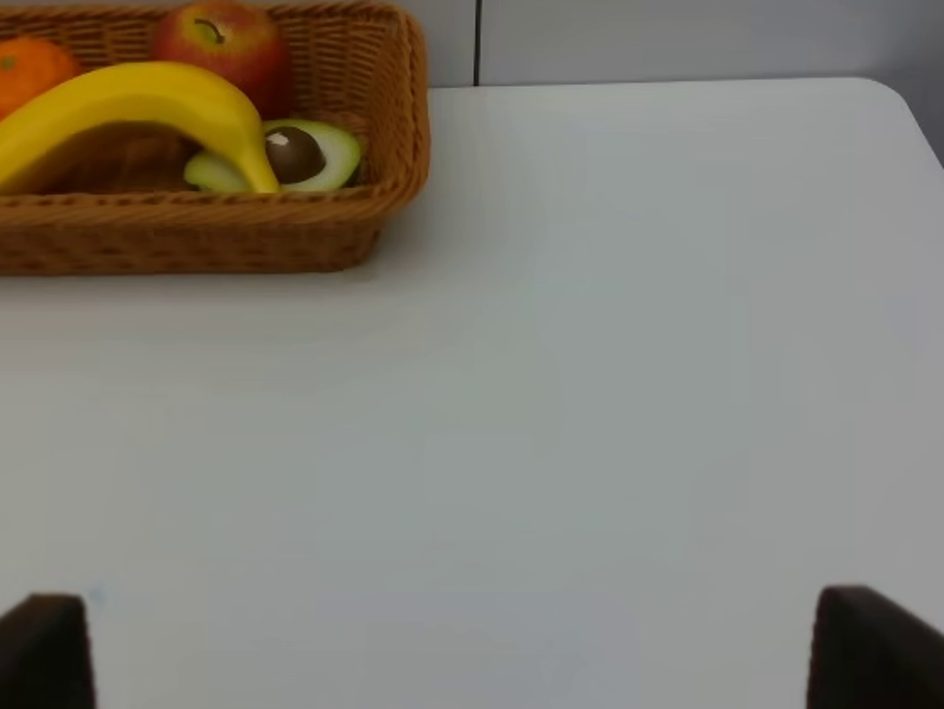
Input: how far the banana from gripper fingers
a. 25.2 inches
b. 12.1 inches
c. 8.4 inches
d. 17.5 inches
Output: d. 17.5 inches
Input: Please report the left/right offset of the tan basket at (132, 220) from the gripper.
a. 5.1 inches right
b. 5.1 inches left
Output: b. 5.1 inches left
